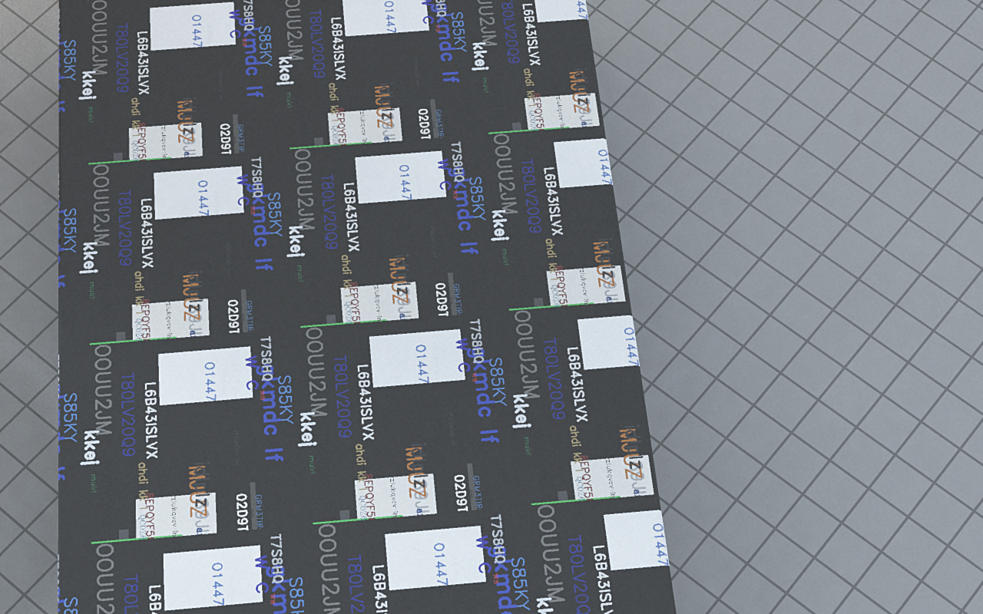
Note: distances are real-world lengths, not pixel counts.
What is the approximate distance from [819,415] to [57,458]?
0.744ft

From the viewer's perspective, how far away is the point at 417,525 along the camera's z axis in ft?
1.617

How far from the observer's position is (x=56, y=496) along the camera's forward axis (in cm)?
56.1

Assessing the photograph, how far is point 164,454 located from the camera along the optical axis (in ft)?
1.642

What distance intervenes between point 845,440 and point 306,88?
0.624ft

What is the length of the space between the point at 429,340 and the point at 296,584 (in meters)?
0.076

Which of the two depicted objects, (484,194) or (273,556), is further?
(484,194)

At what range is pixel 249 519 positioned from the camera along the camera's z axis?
49.3 centimetres

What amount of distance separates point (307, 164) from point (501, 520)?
0.390 feet

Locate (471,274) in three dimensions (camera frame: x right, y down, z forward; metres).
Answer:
(-0.005, -0.009, 0.526)

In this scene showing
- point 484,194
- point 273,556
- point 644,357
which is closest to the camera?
point 273,556

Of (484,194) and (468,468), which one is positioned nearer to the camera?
(468,468)

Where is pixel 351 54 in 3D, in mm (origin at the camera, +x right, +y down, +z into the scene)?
(-41, -73, 558)

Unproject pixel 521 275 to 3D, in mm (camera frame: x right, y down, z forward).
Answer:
(8, -9, 526)

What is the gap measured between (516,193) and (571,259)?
0.085 feet

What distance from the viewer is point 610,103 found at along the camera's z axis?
62.6 cm

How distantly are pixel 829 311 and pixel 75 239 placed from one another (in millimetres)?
229

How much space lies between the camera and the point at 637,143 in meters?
0.619

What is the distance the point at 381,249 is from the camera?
0.529 metres

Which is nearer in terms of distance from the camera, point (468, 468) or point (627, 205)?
point (468, 468)

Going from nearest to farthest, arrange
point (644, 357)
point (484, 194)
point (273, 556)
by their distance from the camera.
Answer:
point (273, 556), point (484, 194), point (644, 357)

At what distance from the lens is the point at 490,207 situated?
1.757 ft

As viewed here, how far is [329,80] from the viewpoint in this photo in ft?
1.816
